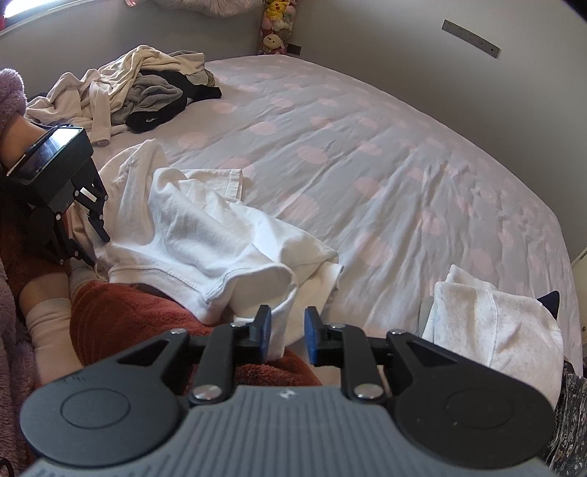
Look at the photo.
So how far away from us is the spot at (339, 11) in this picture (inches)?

about 60.5 inches

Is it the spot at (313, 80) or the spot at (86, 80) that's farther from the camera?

the spot at (313, 80)

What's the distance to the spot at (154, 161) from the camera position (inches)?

about 16.1 inches

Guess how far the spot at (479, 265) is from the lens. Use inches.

about 19.0 inches

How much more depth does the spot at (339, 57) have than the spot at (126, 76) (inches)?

about 50.1 inches

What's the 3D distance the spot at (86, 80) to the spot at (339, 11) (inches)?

about 77.4 inches

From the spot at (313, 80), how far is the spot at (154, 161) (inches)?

about 34.4 inches

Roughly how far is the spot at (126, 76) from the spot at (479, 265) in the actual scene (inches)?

about 38.1 inches

